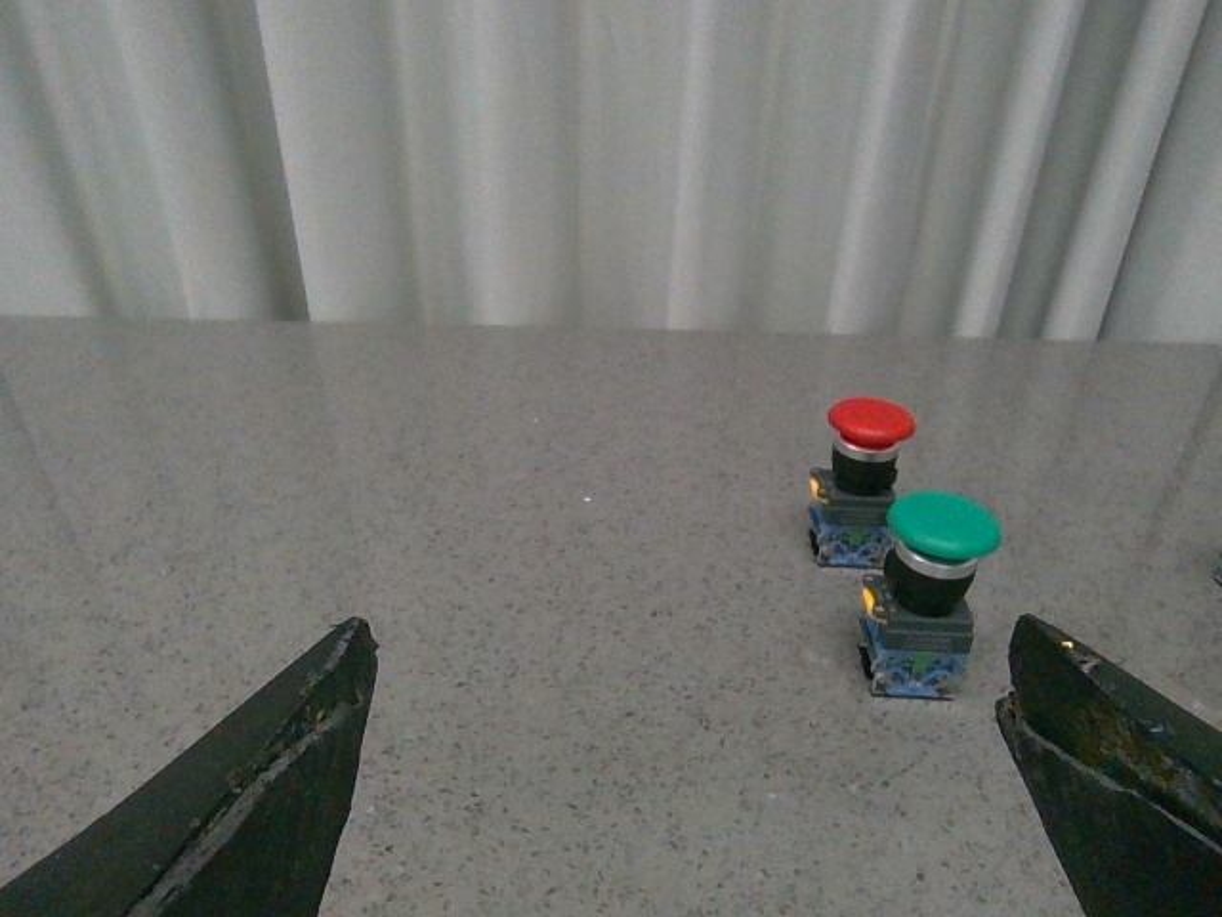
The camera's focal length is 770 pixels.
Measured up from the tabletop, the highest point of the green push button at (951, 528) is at 7.9 centimetres.
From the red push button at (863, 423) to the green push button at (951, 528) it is 9.3 centimetres.
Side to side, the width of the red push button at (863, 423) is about 3.8 centimetres.
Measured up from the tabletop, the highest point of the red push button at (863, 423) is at 7.4 centimetres.
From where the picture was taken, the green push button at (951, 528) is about 25.6 centimetres away.
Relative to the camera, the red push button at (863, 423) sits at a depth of 34.0 centimetres.
